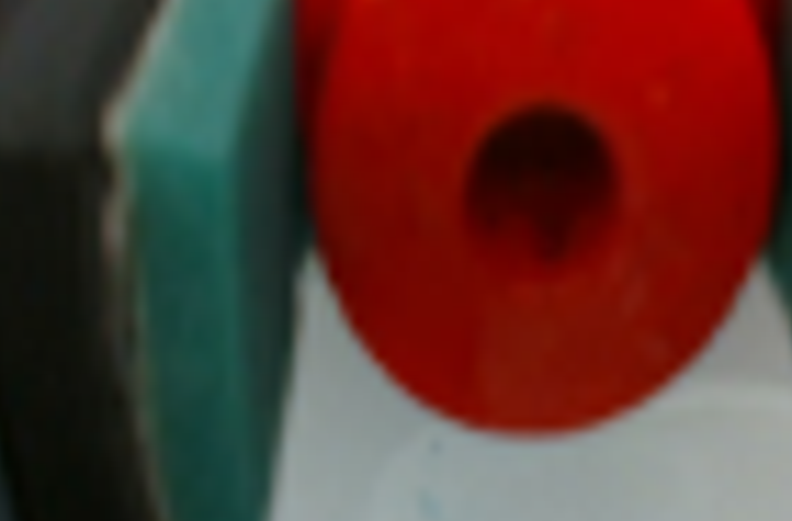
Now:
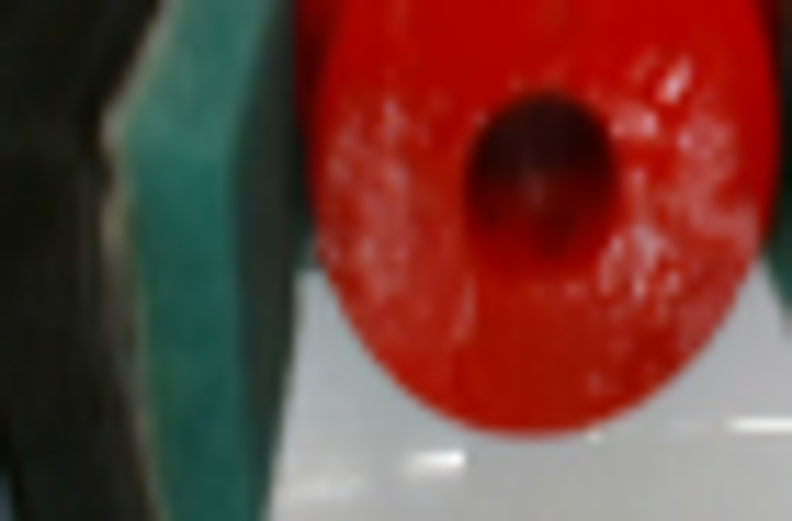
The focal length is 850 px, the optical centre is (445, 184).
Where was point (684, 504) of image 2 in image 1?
out of view
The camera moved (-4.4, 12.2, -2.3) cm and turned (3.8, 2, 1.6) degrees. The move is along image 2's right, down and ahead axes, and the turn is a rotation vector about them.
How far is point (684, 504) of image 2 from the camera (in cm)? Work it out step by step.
In image 1: out of view, so can't triangulate
Depth ≈ 31.6 cm
